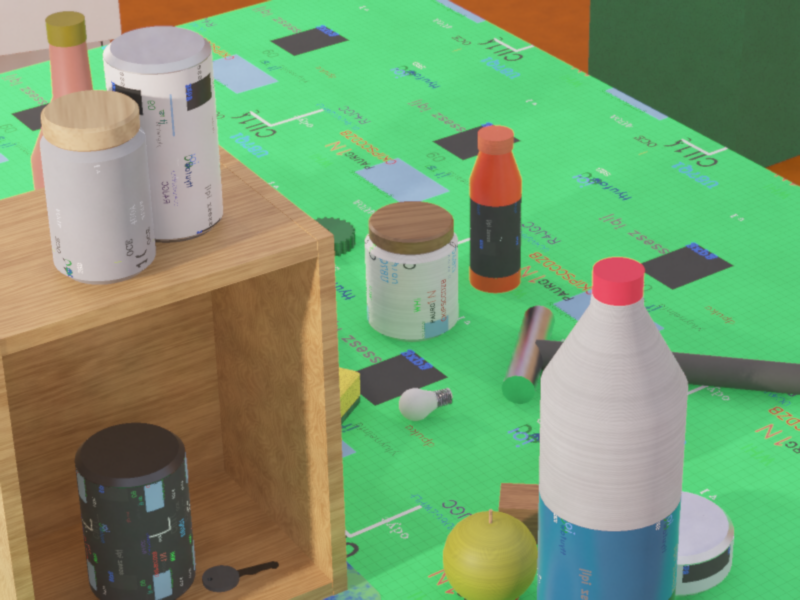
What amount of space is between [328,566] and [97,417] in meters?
0.197

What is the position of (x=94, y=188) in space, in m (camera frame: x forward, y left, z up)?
(1.236, 0.180, 0.066)

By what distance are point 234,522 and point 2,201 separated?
30.2cm

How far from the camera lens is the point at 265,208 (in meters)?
1.357

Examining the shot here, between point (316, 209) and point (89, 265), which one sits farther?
point (316, 209)

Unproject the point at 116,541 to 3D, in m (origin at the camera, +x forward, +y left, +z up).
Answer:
(1.399, 0.189, -0.161)

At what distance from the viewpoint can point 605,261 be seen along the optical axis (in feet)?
4.036

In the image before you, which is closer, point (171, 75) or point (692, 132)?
point (171, 75)

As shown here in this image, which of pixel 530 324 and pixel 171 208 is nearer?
pixel 171 208

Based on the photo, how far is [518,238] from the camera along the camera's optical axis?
5.910 feet

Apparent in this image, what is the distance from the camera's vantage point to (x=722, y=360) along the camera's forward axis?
1.668 metres

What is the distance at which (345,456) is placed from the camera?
1608 mm

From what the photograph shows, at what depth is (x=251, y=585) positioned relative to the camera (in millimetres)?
1454

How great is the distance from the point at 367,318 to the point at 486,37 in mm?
614

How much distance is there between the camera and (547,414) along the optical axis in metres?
1.254

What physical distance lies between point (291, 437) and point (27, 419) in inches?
7.26

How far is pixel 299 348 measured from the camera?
139.0 centimetres

